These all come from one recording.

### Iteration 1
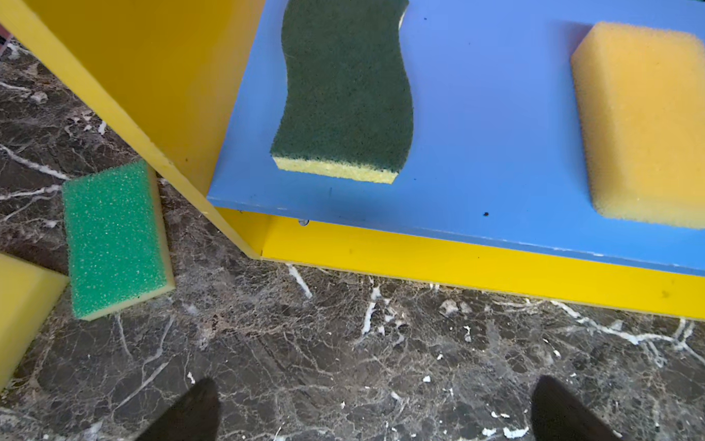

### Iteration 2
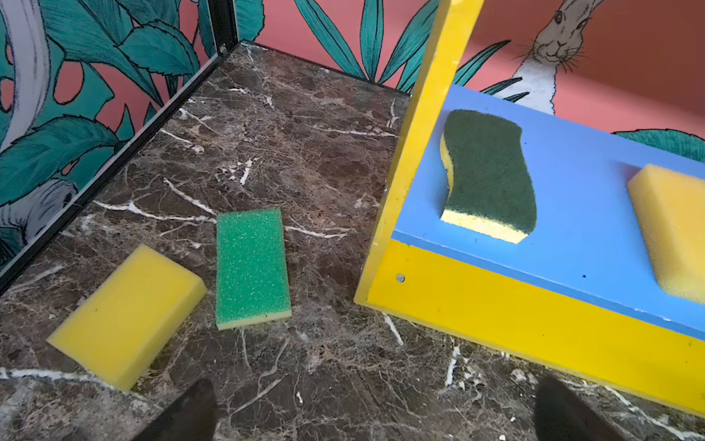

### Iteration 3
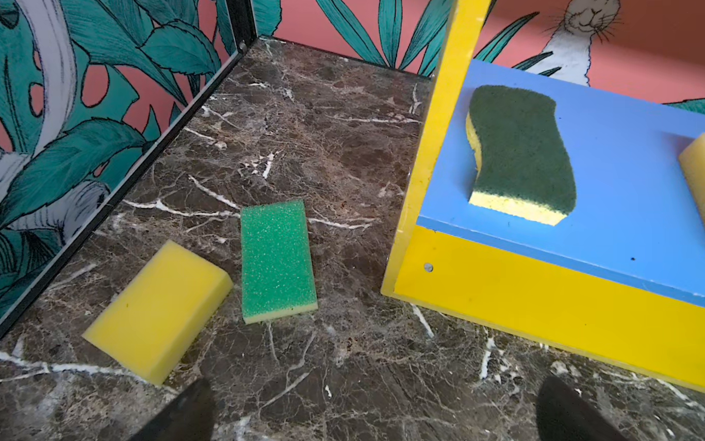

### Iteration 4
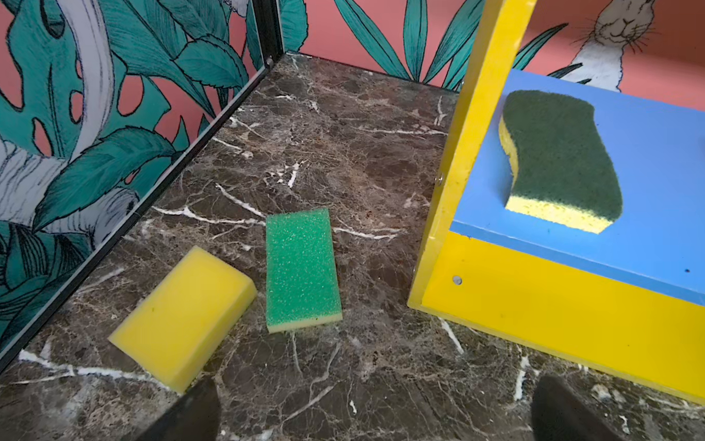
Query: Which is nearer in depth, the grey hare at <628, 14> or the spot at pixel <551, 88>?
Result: spot at pixel <551, 88>
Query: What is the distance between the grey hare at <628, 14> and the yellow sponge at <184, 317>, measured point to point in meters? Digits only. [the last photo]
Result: 0.624
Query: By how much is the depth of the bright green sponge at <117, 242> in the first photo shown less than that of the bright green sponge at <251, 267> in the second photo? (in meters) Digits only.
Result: 0.059
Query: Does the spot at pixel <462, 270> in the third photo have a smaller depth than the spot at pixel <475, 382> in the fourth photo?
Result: No.
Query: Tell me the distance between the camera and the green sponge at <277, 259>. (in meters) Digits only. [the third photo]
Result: 0.359
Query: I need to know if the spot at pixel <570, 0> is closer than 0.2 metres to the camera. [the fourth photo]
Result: No.
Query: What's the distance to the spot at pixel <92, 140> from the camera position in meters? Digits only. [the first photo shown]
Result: 0.356
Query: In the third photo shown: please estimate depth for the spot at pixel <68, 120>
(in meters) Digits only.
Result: 0.388
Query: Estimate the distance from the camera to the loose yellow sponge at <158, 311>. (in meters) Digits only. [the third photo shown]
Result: 0.320
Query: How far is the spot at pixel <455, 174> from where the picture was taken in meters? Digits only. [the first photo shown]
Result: 0.196
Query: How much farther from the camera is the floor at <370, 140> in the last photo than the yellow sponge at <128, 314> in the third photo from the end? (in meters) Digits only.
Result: 0.169
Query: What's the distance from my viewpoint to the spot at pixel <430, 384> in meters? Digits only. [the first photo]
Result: 0.296
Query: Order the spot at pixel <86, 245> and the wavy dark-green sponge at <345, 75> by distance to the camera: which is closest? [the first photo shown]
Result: wavy dark-green sponge at <345, 75>
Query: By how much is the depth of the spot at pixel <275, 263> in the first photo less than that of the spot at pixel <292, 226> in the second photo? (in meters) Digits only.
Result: 0.097
